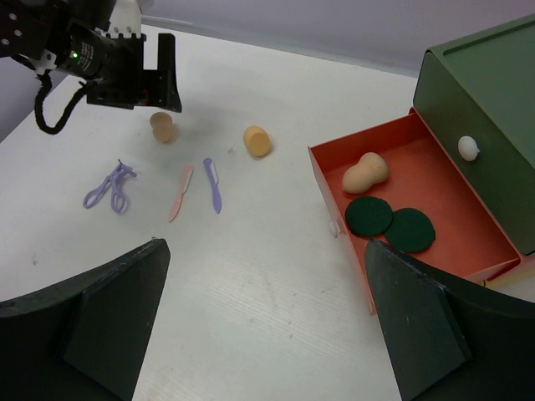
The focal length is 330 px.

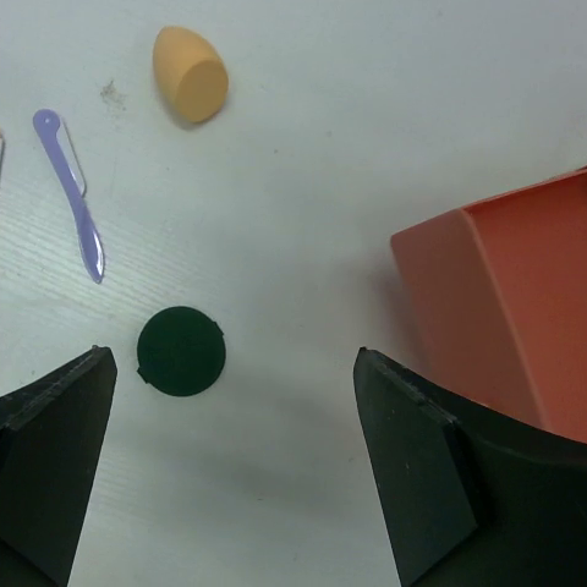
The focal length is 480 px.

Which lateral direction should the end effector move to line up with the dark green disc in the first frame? Right
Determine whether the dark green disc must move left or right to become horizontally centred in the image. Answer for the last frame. Right
